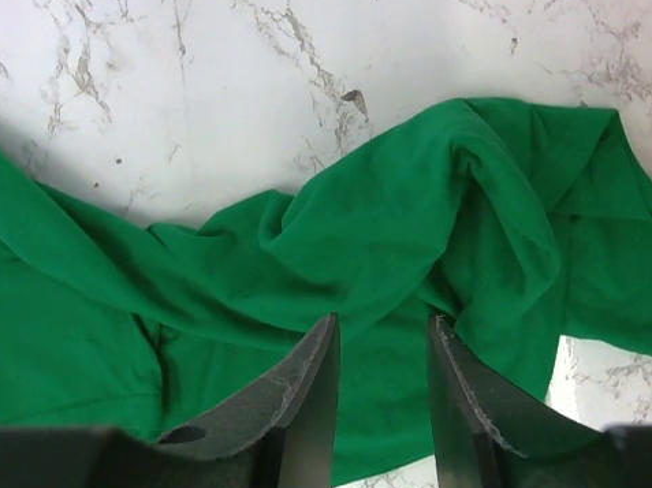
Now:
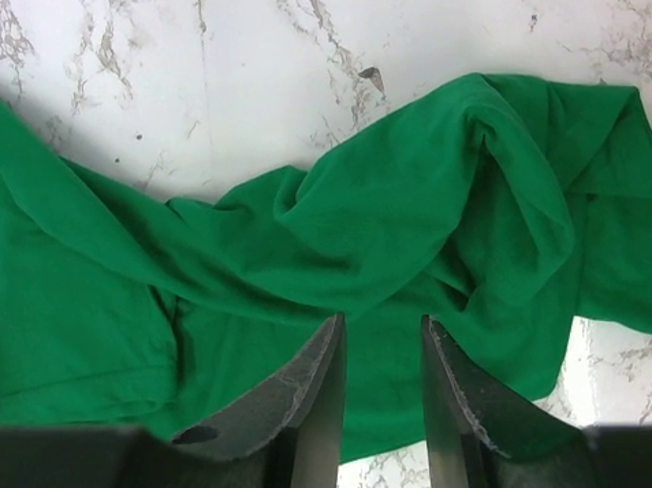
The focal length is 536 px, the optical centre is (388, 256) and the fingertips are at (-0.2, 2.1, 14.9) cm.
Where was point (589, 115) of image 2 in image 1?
[571, 138]
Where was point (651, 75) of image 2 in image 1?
[630, 97]
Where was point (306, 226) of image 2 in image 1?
[292, 252]
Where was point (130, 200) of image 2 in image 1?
[110, 225]
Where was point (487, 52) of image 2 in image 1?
[469, 74]
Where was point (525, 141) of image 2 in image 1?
[510, 168]
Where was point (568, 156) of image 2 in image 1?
[551, 178]
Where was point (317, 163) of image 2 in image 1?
[303, 189]
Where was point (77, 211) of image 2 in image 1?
[56, 239]
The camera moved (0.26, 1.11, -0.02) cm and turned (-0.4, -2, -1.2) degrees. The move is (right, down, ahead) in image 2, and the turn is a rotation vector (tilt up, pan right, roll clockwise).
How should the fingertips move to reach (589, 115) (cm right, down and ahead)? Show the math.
Same point in image 1: (571, 138)
Lens distortion: small
Without the rotation = (571, 138) rotated by (0.4, 2, 1.2) degrees = (595, 137)
Disparity in y = 137 − 115 = 22 px
Pixels from centre = 137 − 256 = -119 px
Depth = (focal length × move down − pixels from centre × move ahead) ÷ disparity = (536 × 1.11 − (-119) × (-0.02)) ÷ 22 = (594.96 − 2.38) ÷ 22 = 592.58 ÷ 22 = 26.9 cm
Right of the camera = (x − centre x) × depth ÷ focal length = (589 − 388) × 26.9 ÷ 536 = 10.1 cm
Down from the camera = (y − centre y) × depth ÷ focal length = (115 − 256) × 26.9 ÷ 536 = -7.1 cm
Offset = (right, down, depth) − fingertips = (10.1, -7.1, 26.9) − (-0.2, 2.1, 14.9) = (10.3, -9.2, 12.0) cm
Between the fingers? no
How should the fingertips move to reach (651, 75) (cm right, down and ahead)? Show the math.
Same point in image 1: (630, 97)
Lens distortion: small
Without the rotation = (630, 97) rotated by (0.4, 2, 1.2) degrees = (657, 96)
Disparity in y = 96 − 75 = 21 px
Pixels from centre = 96 − 256 = -160 px
Depth = (focal length × move down − pixels from centre × move ahead) ÷ disparity = (536 × 1.11 − (-160) × (-0.02)) ÷ 21 = (594.96 − 3.2) ÷ 21 = 591.76 ÷ 21 = 28.2 cm
Right of the camera ≈ 14.0 cm
Down from the camera ≈ -9.6 cm
Offset = (right, down, depth) − fingertips = (14.0, -9.6, 28.2) − (-0.2, 2.1, 14.9) = (14.2, -11.7, 13.3) cm
Between the fingers? no
